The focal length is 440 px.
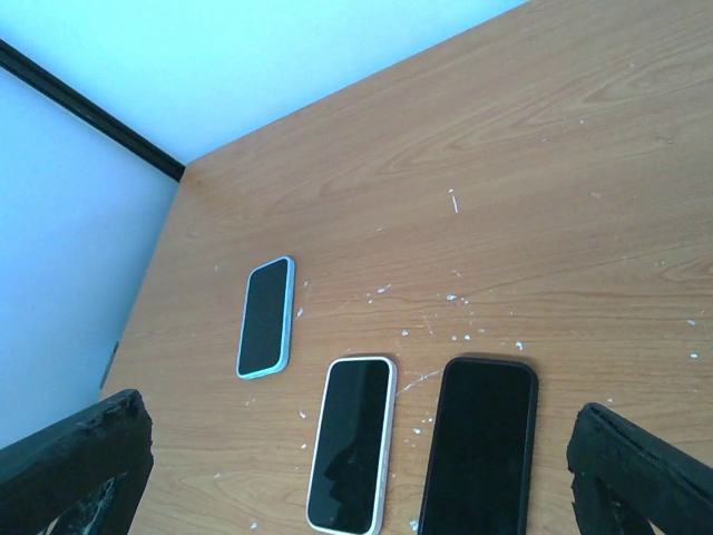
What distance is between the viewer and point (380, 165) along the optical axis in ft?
1.81

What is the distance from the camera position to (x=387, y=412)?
0.38 m

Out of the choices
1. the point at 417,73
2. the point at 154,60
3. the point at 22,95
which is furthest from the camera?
the point at 22,95

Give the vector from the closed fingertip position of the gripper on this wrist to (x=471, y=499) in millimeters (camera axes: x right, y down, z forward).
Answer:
(82, 137, 217)

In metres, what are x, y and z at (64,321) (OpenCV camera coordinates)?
(-0.513, 0.099, 0.758)

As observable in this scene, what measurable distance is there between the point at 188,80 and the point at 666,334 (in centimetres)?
75.7

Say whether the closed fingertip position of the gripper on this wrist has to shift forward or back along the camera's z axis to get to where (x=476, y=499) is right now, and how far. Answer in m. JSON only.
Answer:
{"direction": "forward", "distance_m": 0.215}

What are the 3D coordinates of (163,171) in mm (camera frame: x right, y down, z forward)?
(-419, -205, 943)

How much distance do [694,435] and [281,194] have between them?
546 millimetres

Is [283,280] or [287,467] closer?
[287,467]

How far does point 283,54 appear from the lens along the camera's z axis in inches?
26.04

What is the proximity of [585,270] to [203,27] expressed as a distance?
2.010ft

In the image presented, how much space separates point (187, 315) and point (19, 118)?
47.3 centimetres

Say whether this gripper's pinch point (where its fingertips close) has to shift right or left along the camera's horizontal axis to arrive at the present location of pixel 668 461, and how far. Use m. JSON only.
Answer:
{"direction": "right", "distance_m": 0.047}

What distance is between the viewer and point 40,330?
2.392ft

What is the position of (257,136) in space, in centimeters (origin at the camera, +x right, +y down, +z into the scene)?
(-17.7, -23.3, 78.6)

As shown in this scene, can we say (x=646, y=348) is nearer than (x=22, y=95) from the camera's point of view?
Yes

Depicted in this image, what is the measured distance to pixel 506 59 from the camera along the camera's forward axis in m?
0.50

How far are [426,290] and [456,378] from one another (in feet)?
0.32

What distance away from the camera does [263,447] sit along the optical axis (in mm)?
463

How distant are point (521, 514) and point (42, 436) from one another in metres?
0.31

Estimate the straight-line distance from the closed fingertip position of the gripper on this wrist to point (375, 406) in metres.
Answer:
0.31

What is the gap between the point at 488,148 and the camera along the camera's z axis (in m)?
0.46

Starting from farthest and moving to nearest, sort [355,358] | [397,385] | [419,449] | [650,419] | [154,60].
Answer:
[154,60] > [355,358] > [397,385] > [419,449] > [650,419]

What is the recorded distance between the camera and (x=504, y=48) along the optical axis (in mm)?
515

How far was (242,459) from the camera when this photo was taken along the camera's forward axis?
47.3 centimetres

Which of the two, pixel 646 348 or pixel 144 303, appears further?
pixel 144 303
